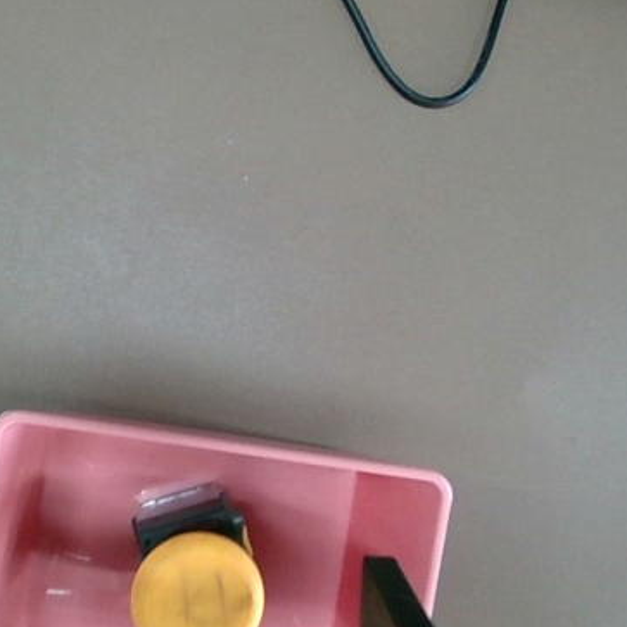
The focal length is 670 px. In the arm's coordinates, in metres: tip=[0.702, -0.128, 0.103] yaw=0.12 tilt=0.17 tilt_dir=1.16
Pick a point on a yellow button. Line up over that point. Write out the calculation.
Yellow button: at (197, 595)
Going straight down, the gripper lands at: (167, 533)
Error right in the image: about 0.008 m
Error up in the image: about -0.016 m
Image right, in the arm's axes = (cos(yaw), sin(yaw)) = (cos(0.12), sin(0.12)) = (0.993, 0.120)
Image up, in the arm's axes = (-sin(yaw), cos(yaw)) = (-0.120, 0.993)
Move = error right * image right + error up * image up = 0.008 * (0.993, 0.120) + (-0.016) * (-0.120, 0.993) = (0.010, -0.015) m
Target = tip + move = (0.702, -0.128) + (0.010, -0.015) = (0.712, -0.143) m
Length of the move = sqrt(0.010^2 + (-0.015)^2) = 0.018 m
Lined up to begin with (within 0.02 m)? 0.018 < 0.02, so yes
